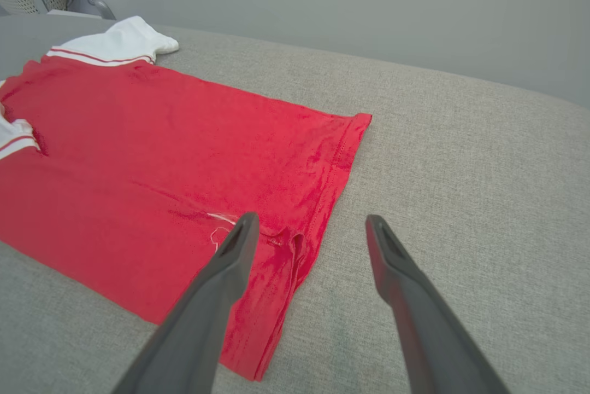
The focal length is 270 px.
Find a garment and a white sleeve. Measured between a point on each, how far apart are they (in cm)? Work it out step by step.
Garment: at (163, 151), depth ≈ 26.0 cm
White sleeve: at (131, 42), depth ≈ 35.6 cm
Offset in the image plane ≈ 19.2 cm
Depth offset = 35.6 − 26.0 = 9.6 cm
Distance = √(offset in the image plane² + depth offset²) = √(19.2² + 9.6²) = 21.5 cm
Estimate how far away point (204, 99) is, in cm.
29.2
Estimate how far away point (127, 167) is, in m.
0.253
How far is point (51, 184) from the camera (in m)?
0.249
